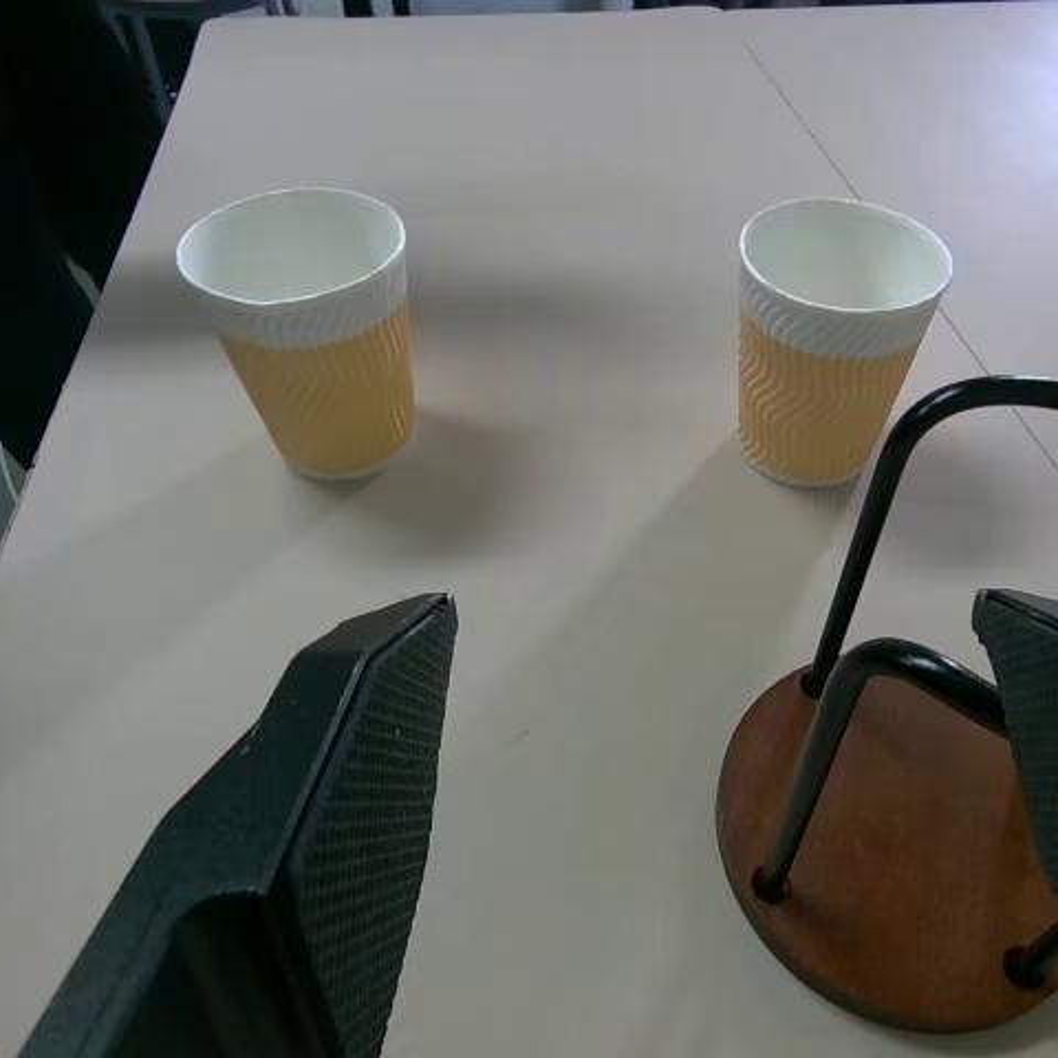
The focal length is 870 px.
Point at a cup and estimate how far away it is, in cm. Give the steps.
Pixel: (843, 285)
Opposite edges: (842, 482), (847, 202)
Apparent span = √((847 − 842)² + (482 − 202)²) = 280 px
Actual span ≈ 10.3 cm
Distance = focal length × actual span / apparent span = 870 × 10.3 / 280 = 32.0 cm
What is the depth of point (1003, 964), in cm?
21.4
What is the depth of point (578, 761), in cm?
25.6
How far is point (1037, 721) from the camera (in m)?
0.091
